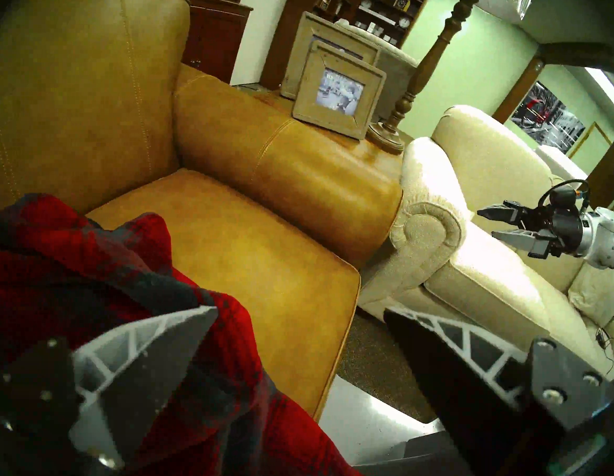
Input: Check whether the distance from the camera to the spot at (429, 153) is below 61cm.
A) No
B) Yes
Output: A) No
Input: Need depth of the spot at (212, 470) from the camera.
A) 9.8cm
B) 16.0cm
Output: B) 16.0cm
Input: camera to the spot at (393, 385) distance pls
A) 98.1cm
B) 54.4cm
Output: A) 98.1cm
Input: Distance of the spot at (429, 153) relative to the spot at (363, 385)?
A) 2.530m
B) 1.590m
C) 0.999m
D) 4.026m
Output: C) 0.999m
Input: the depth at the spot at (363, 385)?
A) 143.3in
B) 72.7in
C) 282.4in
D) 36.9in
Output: D) 36.9in
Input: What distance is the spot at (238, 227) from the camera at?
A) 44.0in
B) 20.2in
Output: B) 20.2in
